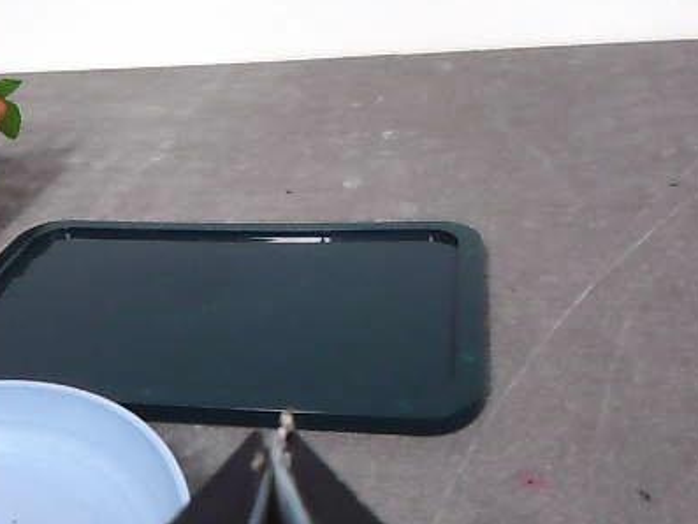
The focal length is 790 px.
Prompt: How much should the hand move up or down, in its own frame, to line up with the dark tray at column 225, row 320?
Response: 7.7 centimetres down

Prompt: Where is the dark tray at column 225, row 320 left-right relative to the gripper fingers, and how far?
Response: 2.2 centimetres to the left

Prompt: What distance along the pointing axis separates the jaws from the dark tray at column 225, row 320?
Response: approx. 23.9 centimetres

